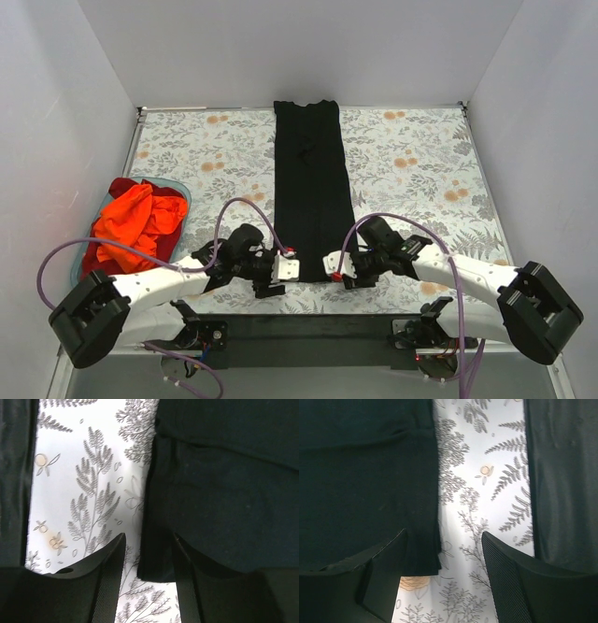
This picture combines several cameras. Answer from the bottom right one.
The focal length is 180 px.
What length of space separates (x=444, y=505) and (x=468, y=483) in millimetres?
30

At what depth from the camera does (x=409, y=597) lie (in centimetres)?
17.3

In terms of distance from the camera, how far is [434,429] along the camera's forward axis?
0.17 m

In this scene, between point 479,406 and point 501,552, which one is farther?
point 479,406

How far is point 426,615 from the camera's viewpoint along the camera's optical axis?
171 mm

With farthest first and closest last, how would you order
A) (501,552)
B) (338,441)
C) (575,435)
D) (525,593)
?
(338,441), (575,435), (501,552), (525,593)

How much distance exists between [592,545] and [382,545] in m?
0.17

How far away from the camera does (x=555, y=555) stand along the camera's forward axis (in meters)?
0.16

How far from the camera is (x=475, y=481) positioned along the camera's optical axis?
0.551 ft

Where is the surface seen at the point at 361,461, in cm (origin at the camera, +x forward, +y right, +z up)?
(17.8, -8.2, 5.1)

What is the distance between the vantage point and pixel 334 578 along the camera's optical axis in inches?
2.18

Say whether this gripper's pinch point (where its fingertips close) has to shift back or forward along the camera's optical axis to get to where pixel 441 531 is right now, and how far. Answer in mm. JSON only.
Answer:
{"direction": "forward", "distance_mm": 21}

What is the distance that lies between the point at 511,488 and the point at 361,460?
0.15 m

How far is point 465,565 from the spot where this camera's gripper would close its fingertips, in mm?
41

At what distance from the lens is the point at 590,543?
157 mm

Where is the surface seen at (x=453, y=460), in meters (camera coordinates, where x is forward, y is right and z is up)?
(0.170, 0.008, 0.049)

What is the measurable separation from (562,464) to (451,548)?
124 millimetres

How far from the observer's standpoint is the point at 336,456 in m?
0.18

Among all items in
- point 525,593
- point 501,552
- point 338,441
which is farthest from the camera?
point 338,441

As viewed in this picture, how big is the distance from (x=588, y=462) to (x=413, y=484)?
0.16m

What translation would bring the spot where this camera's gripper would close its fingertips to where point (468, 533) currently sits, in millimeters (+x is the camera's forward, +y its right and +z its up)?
(19, 23, -1)

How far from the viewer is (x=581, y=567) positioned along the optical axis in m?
0.16

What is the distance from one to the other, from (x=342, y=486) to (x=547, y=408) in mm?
205

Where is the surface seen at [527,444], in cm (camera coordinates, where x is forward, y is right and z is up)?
(16.4, 7.5, 6.1)

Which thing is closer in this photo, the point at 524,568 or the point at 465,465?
the point at 524,568

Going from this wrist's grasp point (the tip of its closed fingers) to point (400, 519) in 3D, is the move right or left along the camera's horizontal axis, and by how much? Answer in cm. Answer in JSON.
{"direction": "left", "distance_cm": 4.1}

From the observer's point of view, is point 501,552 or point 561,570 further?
point 501,552
